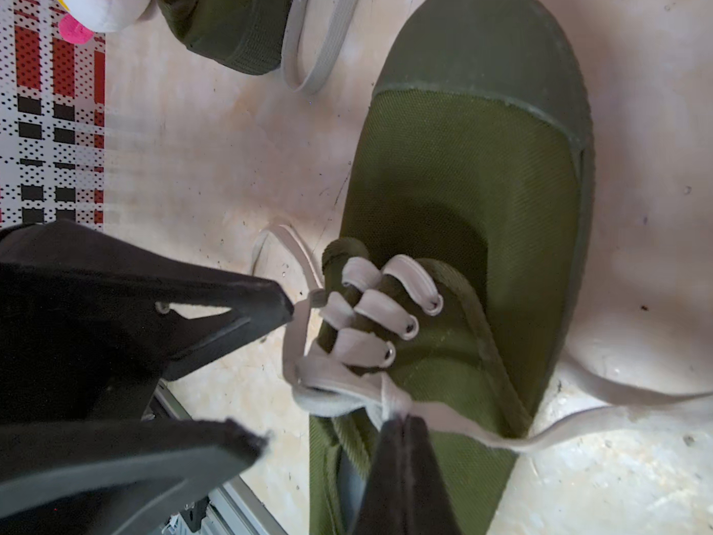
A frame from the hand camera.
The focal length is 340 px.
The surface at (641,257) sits eleven centimetres from the camera.
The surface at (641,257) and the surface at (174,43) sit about forty-three centimetres from each other.
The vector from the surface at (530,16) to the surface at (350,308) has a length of eleven centimetres.
